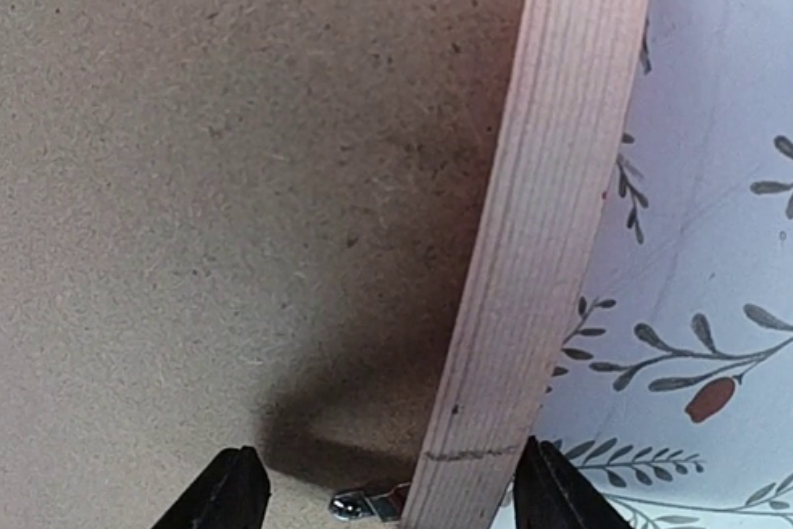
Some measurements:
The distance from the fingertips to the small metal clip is 1.5 cm.
